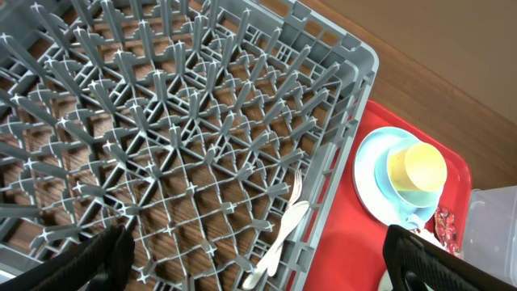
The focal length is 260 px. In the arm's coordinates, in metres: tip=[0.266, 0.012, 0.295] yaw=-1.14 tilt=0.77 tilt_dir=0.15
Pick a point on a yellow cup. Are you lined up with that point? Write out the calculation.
Yellow cup: pixel (417, 166)
Where the gripper would land if it went straight down: (203, 225)
Gap right in the picture ≈ 0.305 m
Gap up in the picture ≈ 0.084 m
Picture right, in the arm's axes = (cos(yaw), sin(yaw)) = (cos(-1.14), sin(-1.14)) = (0.418, -0.909)
Picture up, in the arm's axes = (-sin(yaw), cos(yaw)) = (0.909, 0.418)
Move = gap right * picture right + gap up * picture up = 0.305 * (0.418, -0.909) + 0.084 * (0.909, 0.418) = (0.204, -0.242) m
Goal = tip + move = (0.266, 0.012) + (0.204, -0.242) = (0.470, -0.230) m
Length of the move = sqrt(0.204^2 + (-0.242)^2) = 0.317 m
Lined up (within 0.02 m)? 0.317 >= 0.02, so no
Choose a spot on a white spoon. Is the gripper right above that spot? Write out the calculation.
White spoon: pixel (293, 215)
Where the gripper would land if it went straight down: (203, 225)
Gap right in the picture ≈ 0.115 m
Gap up in the picture ≈ 0.013 m
Picture right, in the arm's axes = (cos(yaw), sin(yaw)) = (cos(-1.14), sin(-1.14)) = (0.418, -0.909)
Picture up, in the arm's axes = (-sin(yaw), cos(yaw)) = (0.909, 0.418)
Move = gap right * picture right + gap up * picture up = 0.115 * (0.418, -0.909) + 0.013 * (0.909, 0.418) = (0.060, -0.099) m
Goal = tip + move = (0.266, 0.012) + (0.060, -0.099) = (0.326, -0.087) m
Length of the move = sqrt(0.060^2 + (-0.099)^2) = 0.116 m
Lined up (within 0.02 m)? 0.116 >= 0.02, so no
